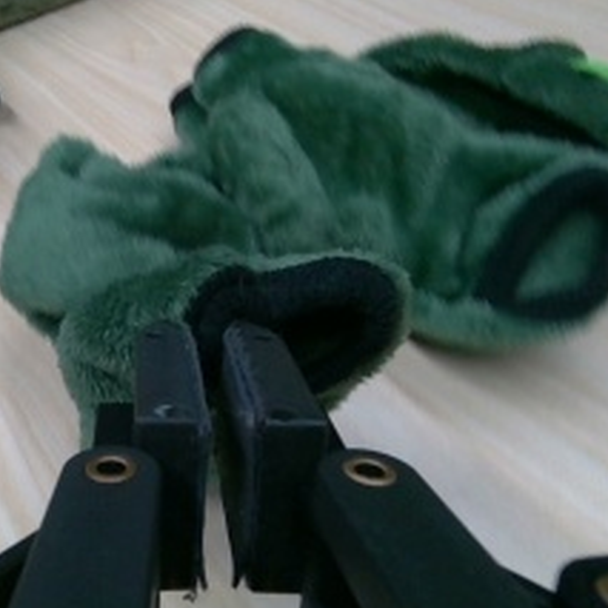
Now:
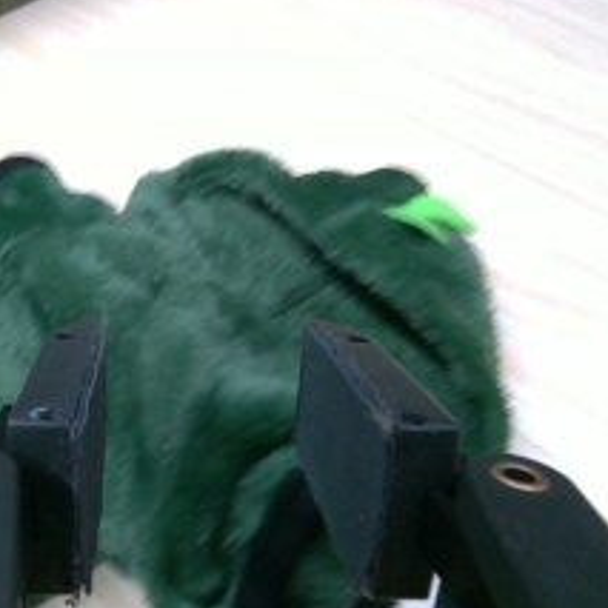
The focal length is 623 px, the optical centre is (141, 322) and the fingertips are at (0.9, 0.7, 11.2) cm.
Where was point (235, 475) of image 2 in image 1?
[474, 207]
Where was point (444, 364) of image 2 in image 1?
out of view
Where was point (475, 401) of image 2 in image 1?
out of view
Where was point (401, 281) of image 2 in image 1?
[573, 97]
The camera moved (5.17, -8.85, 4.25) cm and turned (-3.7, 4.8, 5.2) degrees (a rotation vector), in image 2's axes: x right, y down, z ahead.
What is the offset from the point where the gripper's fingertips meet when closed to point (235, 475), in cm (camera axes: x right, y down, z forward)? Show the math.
In image 1: (474, 207)
Lens distortion: small
Without the rotation = (474, 207) rotated by (3.7, -4.8, -5.2) degrees = (401, 143)
Parallax in y = 143 - 475 = -332 px
Pixels from centre = 143 - 322 = -179 px
Depth = (focal length * move down - pixels from centre * move ahead) / parallax = (623 * (-8.85) - (-179) * 4.25) / (-332) = (-5513.55 - (-760.75)) / (-332) = -4752.8 / (-332) = 14.3 cm
Right of the camera = (x - centre x) * depth / focal length = (235 - 141) * 14.3 / 623 = 2.2 cm
Down from the camera = (y - centre y) * depth / focal length = (475 - 322) * 14.3 / 623 = 3.5 cm
From the fingertips = (right, down, depth) - fingertips = (2.2, 3.5, 14.3) - (0.9, 0.7, 11.2) = (1.3, 2.8, 3.1) cm
Between the fingers? no
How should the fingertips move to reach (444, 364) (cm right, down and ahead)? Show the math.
In image 1: out of view, so can't triangulate
Depth by eye ≈ 16.8 cm
Right of the camera = (x - centre x) * depth / focal length = (444 - 141) * 16.8 / 623 = 8.2 cm
Down from the camera = (y - centre y) * depth / focal length = (364 - 322) * 16.8 / 623 = 1.1 cm
From the fingertips = (right, down, depth) - fingertips = (8.2, 1.1, 16.8) - (0.9, 0.7, 11.2) = (7.3, 0.4, 5.6) cm
Between the fingers? no
